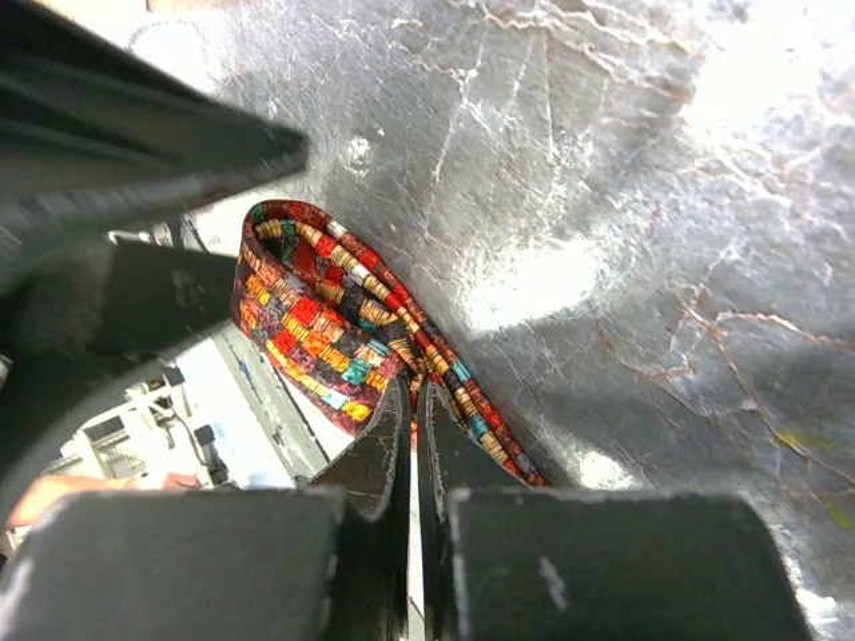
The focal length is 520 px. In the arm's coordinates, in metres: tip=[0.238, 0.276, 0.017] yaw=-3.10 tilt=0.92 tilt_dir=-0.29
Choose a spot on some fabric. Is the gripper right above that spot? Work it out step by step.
Fabric: at (337, 323)
Where the gripper would land: (444, 379)
Gap right in the picture ~ -0.020 m
Gap up in the picture ~ 0.020 m
Picture right, in the arm's axes = (cos(yaw), sin(yaw)) = (cos(-3.10), sin(-3.10)) = (-0.999, -0.042)
Picture up, in the arm's axes = (-sin(yaw), cos(yaw)) = (0.042, -0.999)
Move = gap right * picture right + gap up * picture up = -0.020 * (-0.999, -0.042) + 0.020 * (0.042, -0.999) = (0.021, -0.019) m
New position = tip + move = (0.238, 0.276) + (0.021, -0.019) = (0.259, 0.257) m
Distance to move = sqrt(0.021**2 + (-0.019)**2) = 0.028 m
Lined up (within 0.02 m)? 0.028 >= 0.02, so no
